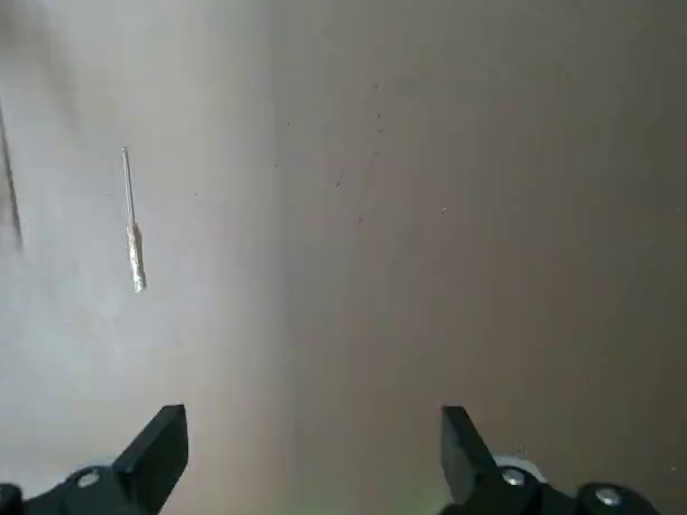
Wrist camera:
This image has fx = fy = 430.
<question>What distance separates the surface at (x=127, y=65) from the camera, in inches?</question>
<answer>22</answer>
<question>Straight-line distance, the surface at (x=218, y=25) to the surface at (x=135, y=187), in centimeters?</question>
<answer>24</answer>
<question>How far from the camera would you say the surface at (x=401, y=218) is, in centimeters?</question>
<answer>58</answer>
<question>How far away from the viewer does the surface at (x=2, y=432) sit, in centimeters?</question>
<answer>64</answer>
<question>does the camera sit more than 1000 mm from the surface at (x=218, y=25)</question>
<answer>No.</answer>
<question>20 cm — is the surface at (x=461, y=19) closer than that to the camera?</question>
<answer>No.</answer>
